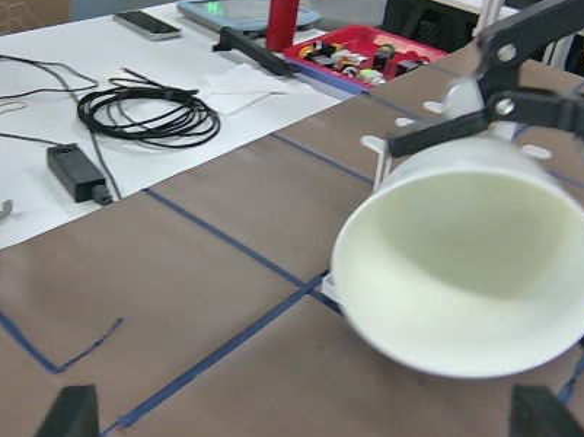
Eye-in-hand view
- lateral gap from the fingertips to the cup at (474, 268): Right: 8.4 cm.
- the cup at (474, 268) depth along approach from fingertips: 14.7 cm.
